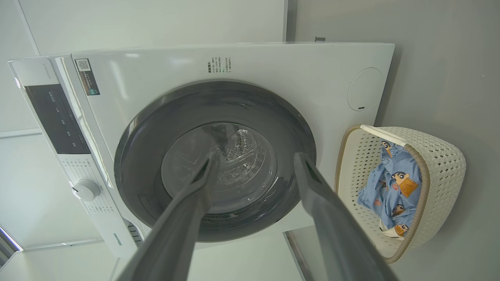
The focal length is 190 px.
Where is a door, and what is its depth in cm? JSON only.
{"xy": [144, 156], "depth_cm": 39.0}
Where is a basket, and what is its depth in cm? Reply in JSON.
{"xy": [445, 163], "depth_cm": 30.6}
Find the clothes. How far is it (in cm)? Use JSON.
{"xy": [390, 187], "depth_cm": 42.1}
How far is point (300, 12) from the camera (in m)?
0.858
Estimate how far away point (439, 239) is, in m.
0.392
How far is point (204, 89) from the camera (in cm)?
34.2
